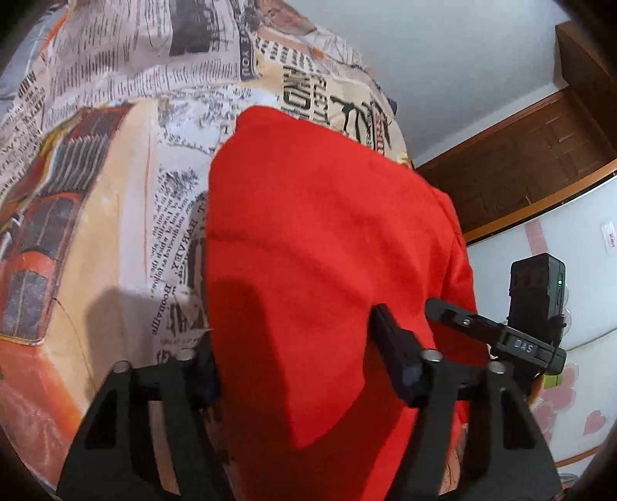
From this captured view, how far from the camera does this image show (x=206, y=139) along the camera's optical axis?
0.542ft

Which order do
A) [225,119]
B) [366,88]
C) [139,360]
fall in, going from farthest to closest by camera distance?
[366,88] → [225,119] → [139,360]

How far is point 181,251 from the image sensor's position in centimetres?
14.0

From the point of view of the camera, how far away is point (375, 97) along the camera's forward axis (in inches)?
15.44

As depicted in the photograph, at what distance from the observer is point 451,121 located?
149.9cm

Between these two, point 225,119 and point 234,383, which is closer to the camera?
point 234,383

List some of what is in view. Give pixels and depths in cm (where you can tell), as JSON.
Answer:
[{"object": "white cabinet", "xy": [559, 251]}, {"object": "folded red garment", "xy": [328, 251]}, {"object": "wooden door", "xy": [532, 162]}, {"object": "newspaper-print cover", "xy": [116, 154], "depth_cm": 13.1}]

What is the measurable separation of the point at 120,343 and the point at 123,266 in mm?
51

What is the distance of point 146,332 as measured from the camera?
0.115 metres

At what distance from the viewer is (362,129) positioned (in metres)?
0.342

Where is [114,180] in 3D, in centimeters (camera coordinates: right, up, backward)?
(-15.1, 5.3, -13.1)

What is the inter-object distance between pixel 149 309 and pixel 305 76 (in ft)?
1.218

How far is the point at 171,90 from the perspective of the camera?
0.647ft

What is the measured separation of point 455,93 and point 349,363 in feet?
6.341

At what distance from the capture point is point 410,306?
0.136 metres

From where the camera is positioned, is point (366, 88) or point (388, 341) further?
point (366, 88)

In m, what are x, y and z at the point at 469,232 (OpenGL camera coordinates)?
(0.867, 0.087, -1.076)

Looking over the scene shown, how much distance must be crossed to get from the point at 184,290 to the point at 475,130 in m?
2.318
